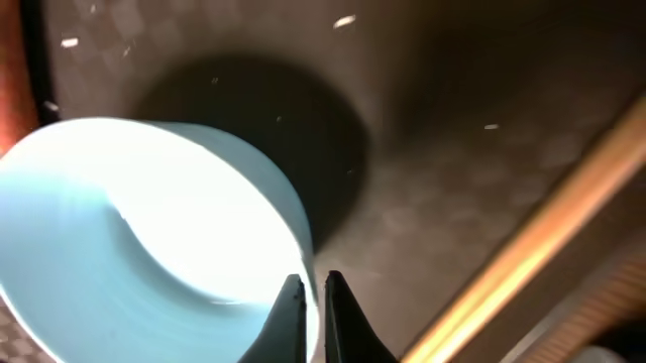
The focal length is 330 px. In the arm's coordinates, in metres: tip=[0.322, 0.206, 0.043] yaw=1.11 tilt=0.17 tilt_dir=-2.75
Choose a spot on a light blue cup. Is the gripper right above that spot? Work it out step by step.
Light blue cup: pixel (155, 242)
Spot straight below the gripper: (334, 223)
Gap right in the picture ~ -0.084 m
Gap up in the picture ~ -0.015 m
Picture right, in the arm's axes = (cos(yaw), sin(yaw)) = (cos(1.11), sin(1.11)) = (0.445, 0.896)
Picture up, in the arm's axes = (-sin(yaw), cos(yaw)) = (-0.896, 0.445)
Move = gap right * picture right + gap up * picture up = -0.084 * (0.445, 0.896) + (-0.015) * (-0.896, 0.445) = (-0.024, -0.082) m
Goal = tip + move = (0.322, 0.206) + (-0.024, -0.082) = (0.298, 0.124) m
Distance to move = sqrt((-0.024)**2 + (-0.082)**2) = 0.085 m
Lined up (within 0.02 m)? 0.085 >= 0.02, so no
